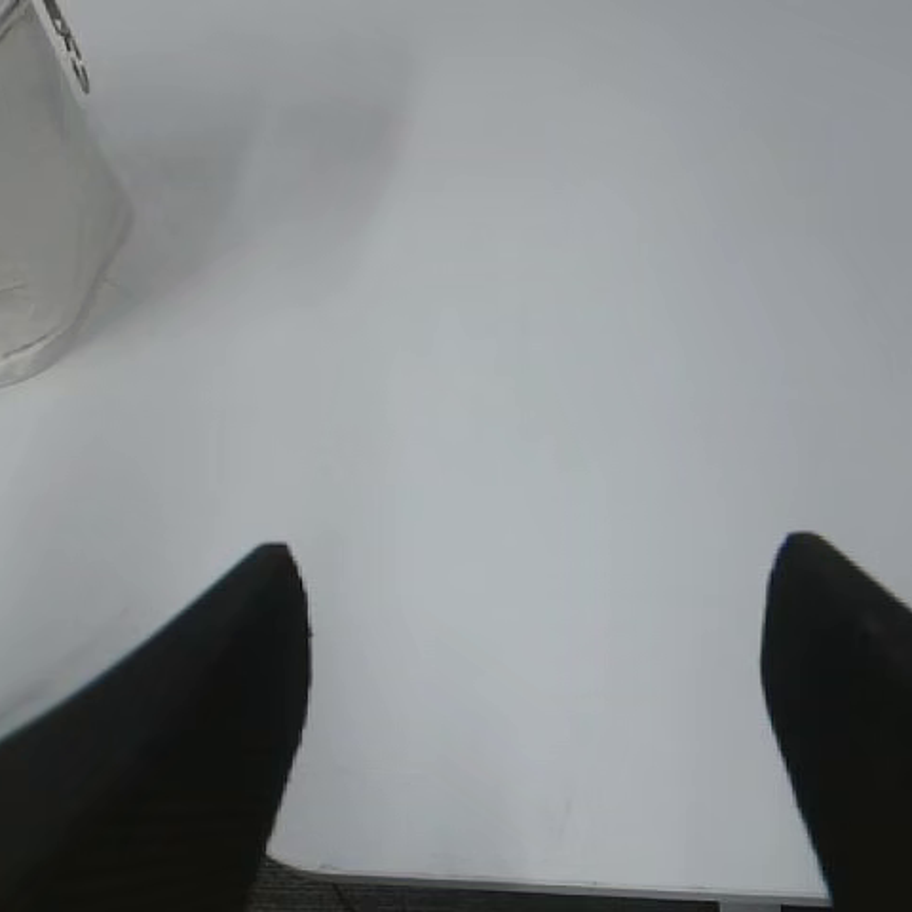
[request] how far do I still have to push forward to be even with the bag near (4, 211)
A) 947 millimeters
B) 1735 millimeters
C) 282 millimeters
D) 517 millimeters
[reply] C) 282 millimeters
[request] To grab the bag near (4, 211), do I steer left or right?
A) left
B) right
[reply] A) left
